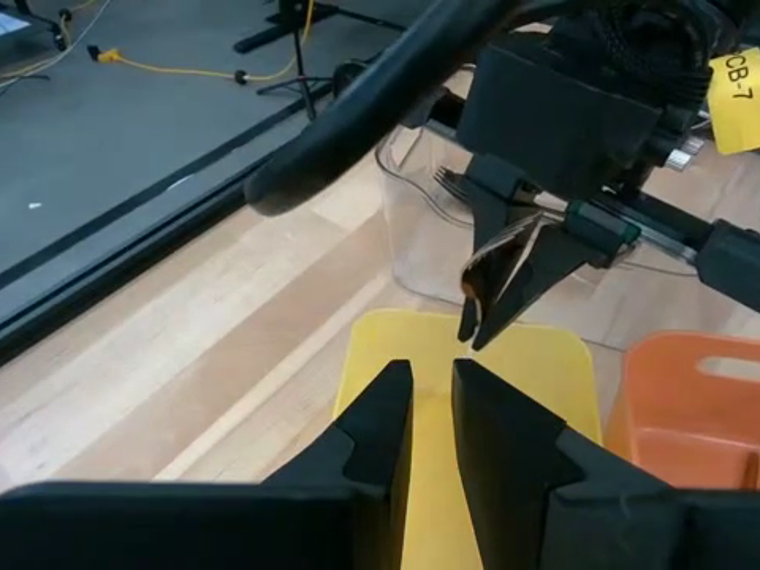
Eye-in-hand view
Prompt: The yellow tray seen at <537, 357> never gets reached by a sideways scan starting at the image centre if the scan goes which way, left or right?
Response: Left

Prompt: To push the yellow tray seen at <537, 357> off the farther of the photo's left and right edges, which side of it do I poke, right or left?
Response: Right

